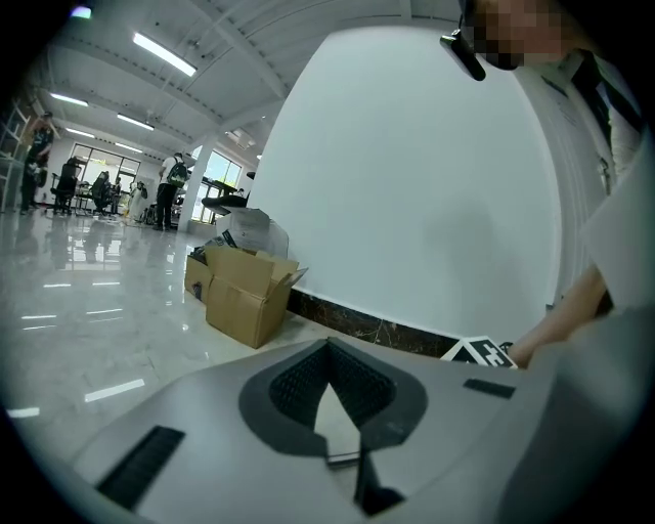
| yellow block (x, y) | No yellow block visible |
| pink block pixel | Not found |
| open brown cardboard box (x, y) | (247, 298) |
